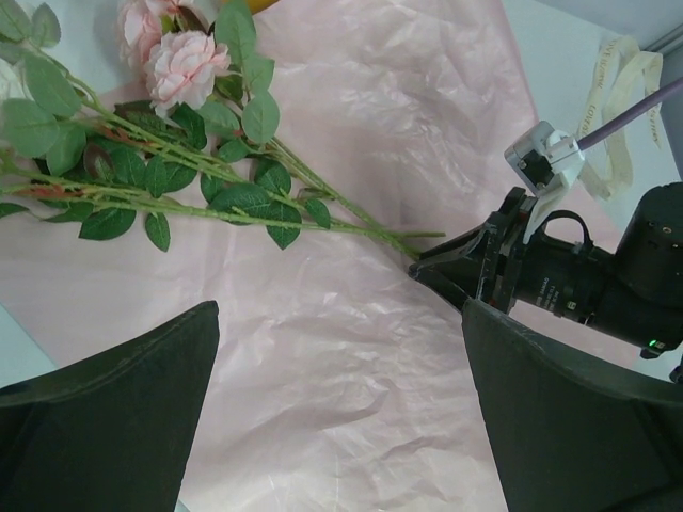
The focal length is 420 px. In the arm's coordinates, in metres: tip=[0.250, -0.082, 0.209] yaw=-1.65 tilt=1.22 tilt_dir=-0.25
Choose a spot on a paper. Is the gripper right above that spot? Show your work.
Paper: at (343, 405)
Where the gripper would land: (238, 352)
Gap right in the image ≈ 0.089 m
Gap up in the image ≈ -0.042 m
Image right, in the arm's axes = (cos(yaw), sin(yaw)) = (cos(-1.65), sin(-1.65)) = (-0.079, -0.997)
Image up, in the arm's axes = (-sin(yaw), cos(yaw)) = (0.997, -0.079)
Move = gap right × image right + gap up × image up = 0.089 × (-0.079, -0.997) + (-0.042) × (0.997, -0.079) = (-0.049, -0.085) m
Goal = tip + move = (0.250, -0.082) + (-0.049, -0.085) = (0.201, -0.167) m
Distance to move = √((-0.049)² + (-0.085)²) = 0.098 m
Lined up (within 0.02 m)? 0.098 ≥ 0.02, so no
